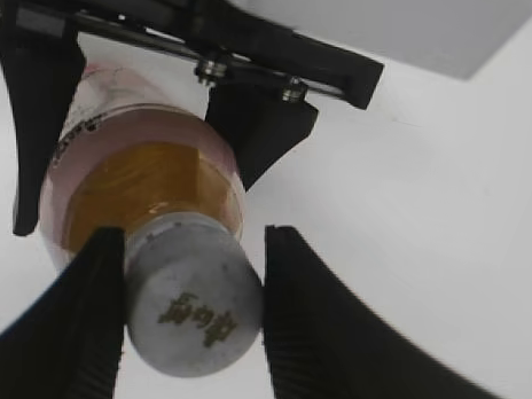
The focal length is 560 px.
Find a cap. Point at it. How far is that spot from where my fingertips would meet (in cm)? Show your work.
Where the fingertips would meet: pixel (196, 274), depth: about 12.1 cm
Cap: pixel (193, 284), depth: about 10.7 cm
Forward = object depth - fingertip depth = 10.7 - 12.1 = -1.4 cm
Right of the fingertips: about -0.1 cm
Down from the fingertips: about -0.1 cm
Distance = sqrt(forward^2 + right^2 + down^2) = sqrt((-1.4)^2 + (-0.1)^2 + (-0.1)^2) = 1.4 cm
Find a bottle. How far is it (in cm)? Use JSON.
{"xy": [139, 165], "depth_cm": 14.0}
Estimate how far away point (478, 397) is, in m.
0.064
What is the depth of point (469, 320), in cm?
41.7
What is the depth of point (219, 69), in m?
0.158
